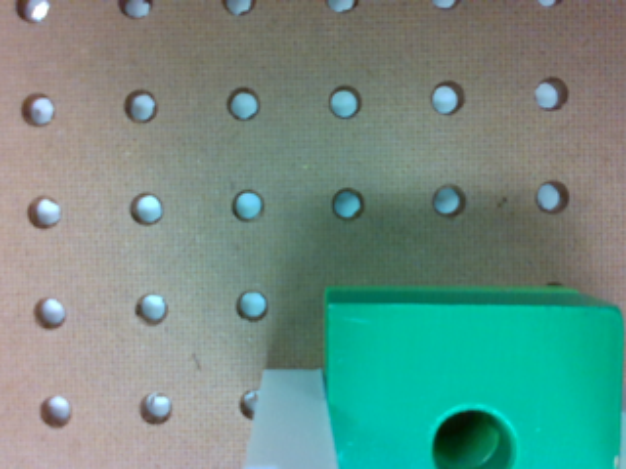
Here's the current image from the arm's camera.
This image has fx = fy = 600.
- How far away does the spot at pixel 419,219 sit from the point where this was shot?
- approx. 151 mm
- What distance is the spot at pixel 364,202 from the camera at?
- approx. 151 mm
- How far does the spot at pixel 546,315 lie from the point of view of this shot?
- approx. 119 mm
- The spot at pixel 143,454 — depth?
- approx. 155 mm
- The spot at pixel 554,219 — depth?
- approx. 151 mm
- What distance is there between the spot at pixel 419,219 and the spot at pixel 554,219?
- approx. 33 mm
